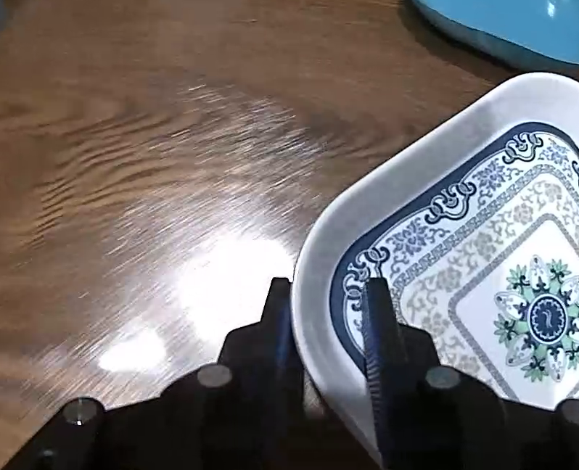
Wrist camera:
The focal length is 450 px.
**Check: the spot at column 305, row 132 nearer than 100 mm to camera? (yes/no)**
no

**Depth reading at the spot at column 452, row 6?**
227 mm

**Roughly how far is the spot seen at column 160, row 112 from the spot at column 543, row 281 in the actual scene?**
183 mm

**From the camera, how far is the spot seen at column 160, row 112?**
203 mm

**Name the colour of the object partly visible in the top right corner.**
It is blue.

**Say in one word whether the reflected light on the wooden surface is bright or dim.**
Bright

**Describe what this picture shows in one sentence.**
A dark gripper reaches over the rim of a patterned white dish on a shiny wooden surface, with part of another object at the top right.

